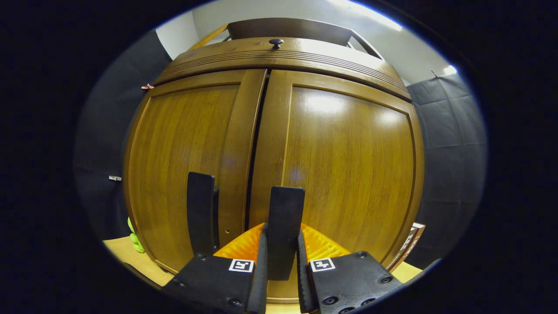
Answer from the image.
How far apart are the spot at column 359, row 121 and the spot at column 398, row 162 in real space, point to point in mm? 94 mm
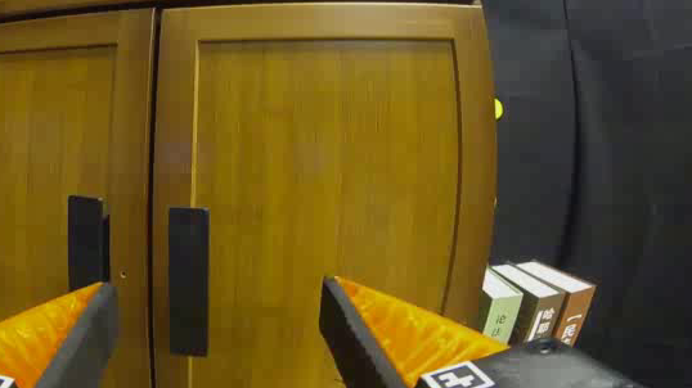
How far apart are the spot at column 490, row 82 and the spot at column 331, row 72 in real space, point to point in mm? 137 mm
